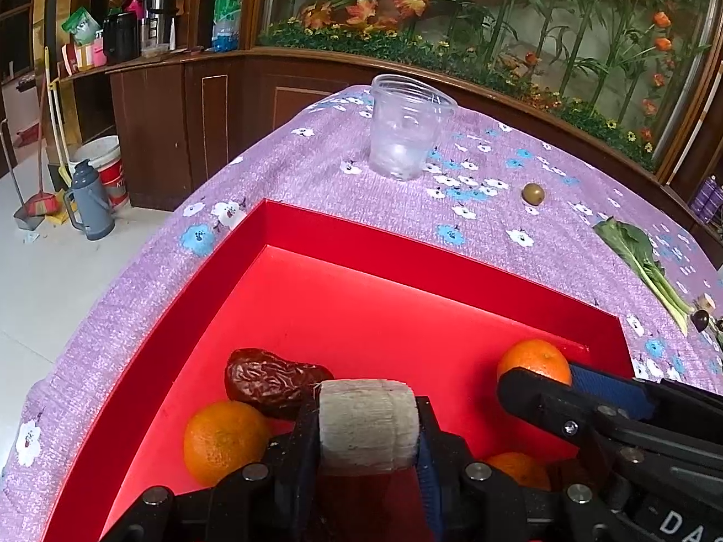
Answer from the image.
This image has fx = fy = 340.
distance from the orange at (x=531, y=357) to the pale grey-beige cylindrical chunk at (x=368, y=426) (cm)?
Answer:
7.5 cm
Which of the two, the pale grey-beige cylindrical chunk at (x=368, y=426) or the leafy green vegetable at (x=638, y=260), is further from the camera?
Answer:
the leafy green vegetable
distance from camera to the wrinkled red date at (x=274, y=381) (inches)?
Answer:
4.8 in
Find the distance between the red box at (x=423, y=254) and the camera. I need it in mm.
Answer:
181 mm
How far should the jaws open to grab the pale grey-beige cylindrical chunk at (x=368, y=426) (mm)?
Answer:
30 mm
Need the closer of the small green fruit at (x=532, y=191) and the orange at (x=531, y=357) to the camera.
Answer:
the orange
